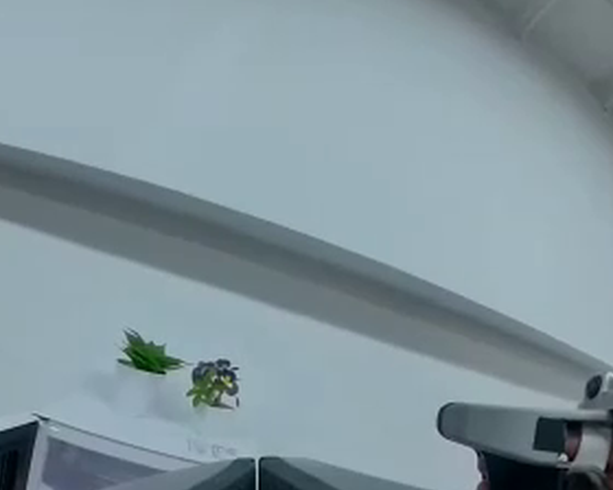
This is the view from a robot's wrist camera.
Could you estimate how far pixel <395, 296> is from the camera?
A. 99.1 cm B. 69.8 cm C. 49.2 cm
A
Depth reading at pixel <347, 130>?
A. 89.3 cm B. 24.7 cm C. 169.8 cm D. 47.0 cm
A
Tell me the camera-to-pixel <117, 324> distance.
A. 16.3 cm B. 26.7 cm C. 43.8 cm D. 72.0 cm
D
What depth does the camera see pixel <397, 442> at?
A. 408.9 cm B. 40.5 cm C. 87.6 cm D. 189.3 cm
C
